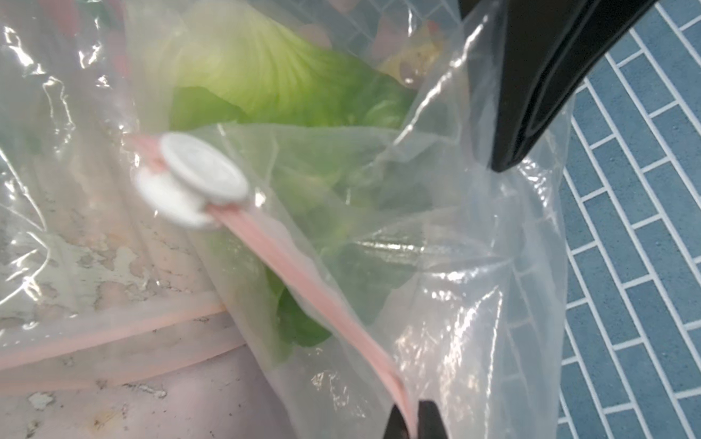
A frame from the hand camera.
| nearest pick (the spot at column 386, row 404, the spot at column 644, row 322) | the spot at column 386, row 404 |
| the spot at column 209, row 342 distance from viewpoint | 10.0 in |
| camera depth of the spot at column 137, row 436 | 8.3 in |
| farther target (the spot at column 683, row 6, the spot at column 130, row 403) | the spot at column 683, row 6 |
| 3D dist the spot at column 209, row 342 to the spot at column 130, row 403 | 2.0 in |
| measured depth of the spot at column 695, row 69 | 16.2 in |
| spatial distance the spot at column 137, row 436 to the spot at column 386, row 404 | 5.3 in |
